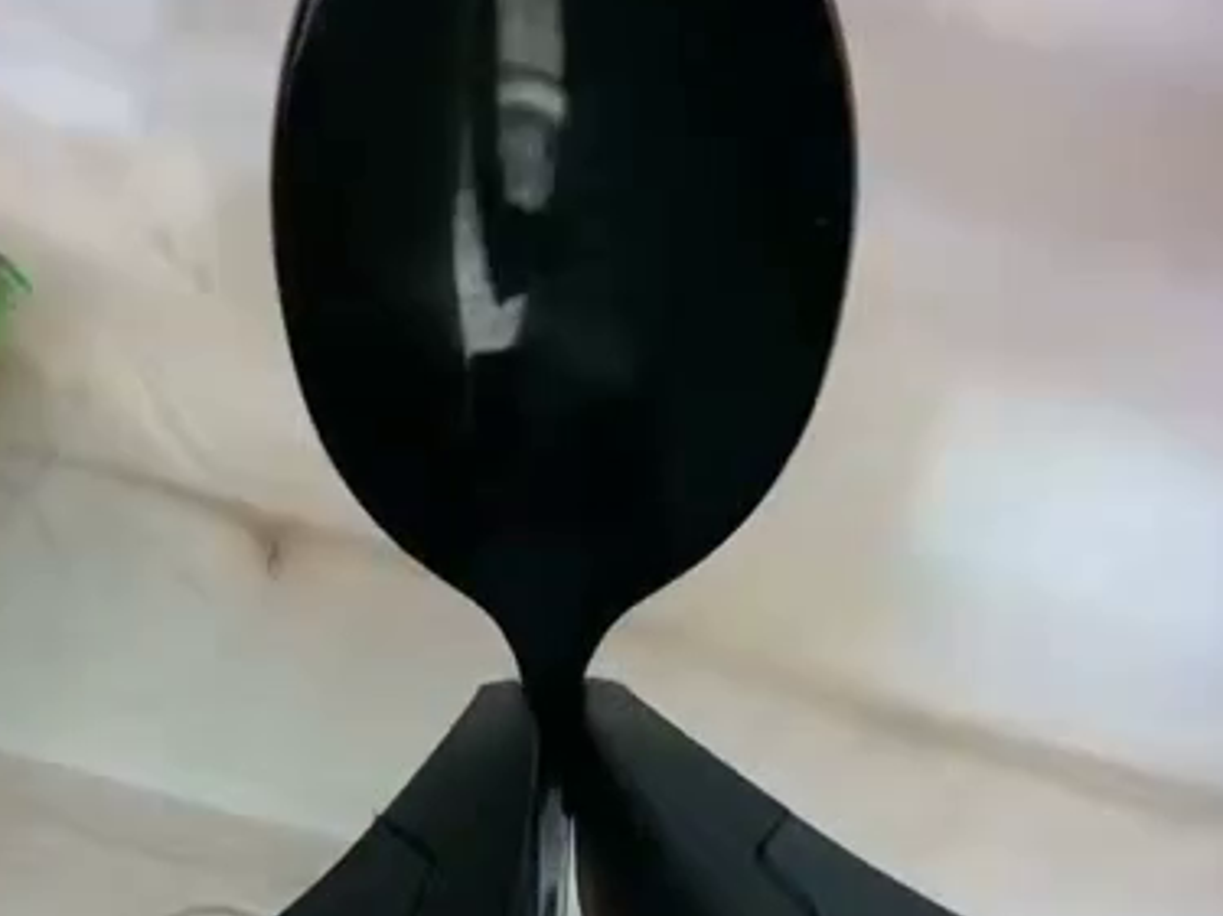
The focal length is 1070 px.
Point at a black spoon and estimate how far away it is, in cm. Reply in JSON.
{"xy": [556, 275], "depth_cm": 8.5}
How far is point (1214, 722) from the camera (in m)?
0.147
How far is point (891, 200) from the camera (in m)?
0.137
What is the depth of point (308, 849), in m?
0.160
